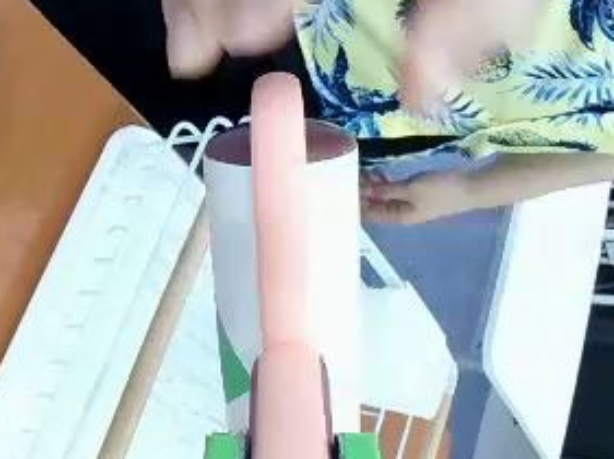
**Question:** Point (130,385) is how far from point (379,363)?
1. 0.6 feet
2. 1.0 feet
**Answer:** 2. 1.0 feet

**Question:** Pick the farther one: point (379,363) or point (521,243).
1. point (379,363)
2. point (521,243)
**Answer:** 2. point (521,243)

**Question:** what is distance of point (368,377) to the camera
1. 2.2 feet
2. 0.7 feet
3. 4.0 feet
4. 1.2 feet
**Answer:** 1. 2.2 feet

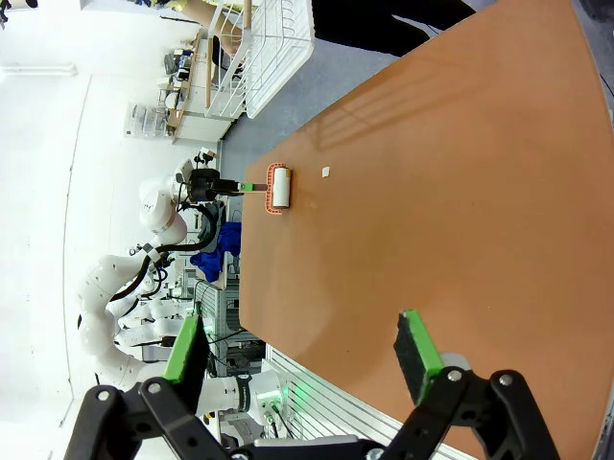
**Question:** Point (263,139) is how far from point (217,102)?
1. 3.2 feet
2. 1.6 feet
3. 2.3 feet
4. 4.5 feet
**Answer:** 3. 2.3 feet

**Question:** Pick the farther one: point (493,116) or point (263,139).
1. point (493,116)
2. point (263,139)
**Answer:** 2. point (263,139)

**Question:** what is distance of point (217,102) to the camera
1. 6.1 feet
2. 3.4 feet
3. 11.2 feet
4. 20.4 feet
**Answer:** 3. 11.2 feet

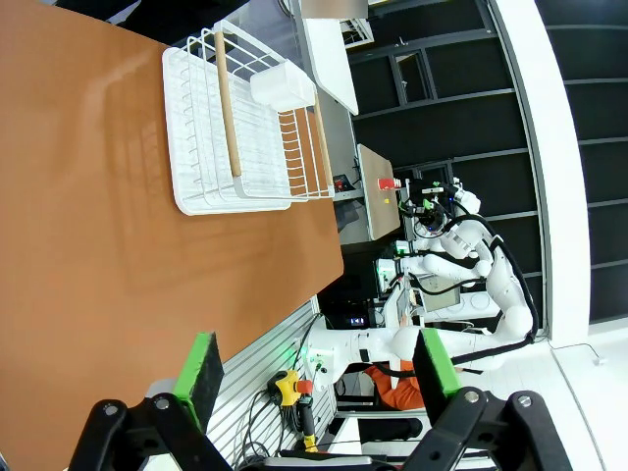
**Question:** Point (488,82) is how far from point (511,183)?
1. 4.7 feet
2. 6.9 feet
**Answer:** 1. 4.7 feet

**Question:** Pick the farther one: point (130,210) or point (557,78).
1. point (557,78)
2. point (130,210)
**Answer:** 1. point (557,78)

**Question:** what is distance of point (225,205) to the camera
1. 1.0 feet
2. 0.5 feet
3. 4.6 feet
4. 2.2 feet
**Answer:** 4. 2.2 feet

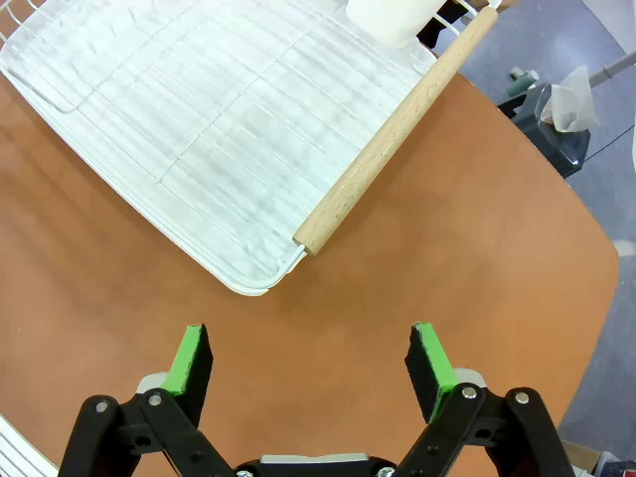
**Question:** Point (525,365) is how far from point (86,125)?
1. 2.5 feet
2. 3.7 feet
3. 1.7 feet
**Answer:** 3. 1.7 feet

**Question:** what is distance of point (357,268) to the camera
1. 1.7 feet
2. 2.7 feet
3. 0.6 feet
4. 1.0 feet
**Answer:** 4. 1.0 feet

